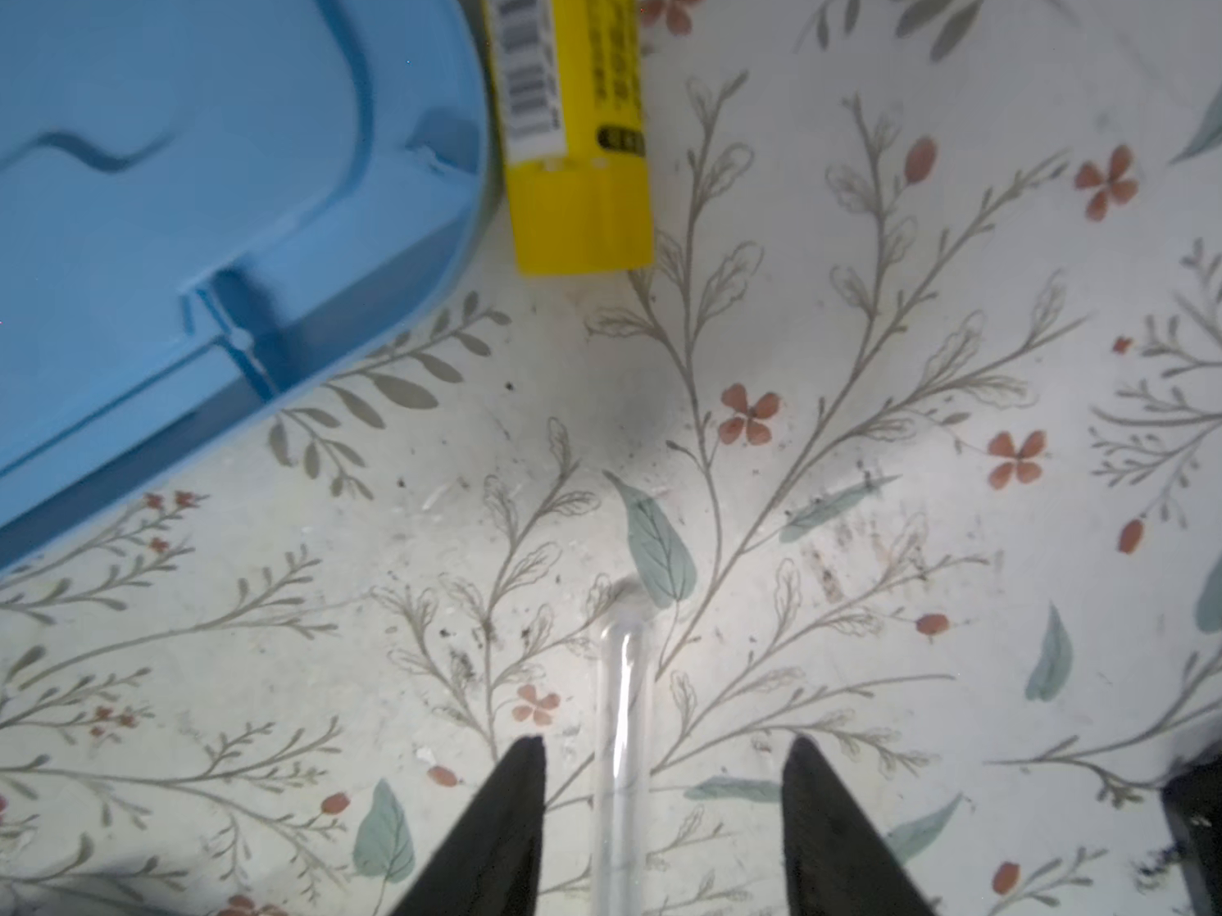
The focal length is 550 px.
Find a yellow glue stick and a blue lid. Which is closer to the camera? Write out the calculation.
Yellow glue stick: at (559, 20), depth ≈ 8.0 cm
Blue lid: at (198, 164), depth ≈ 10.2 cm
Comparison: 8.0 < 10.2
Answer: yellow glue stick
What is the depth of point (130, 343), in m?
0.11
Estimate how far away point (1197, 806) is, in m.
0.14
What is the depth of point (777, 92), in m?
0.11
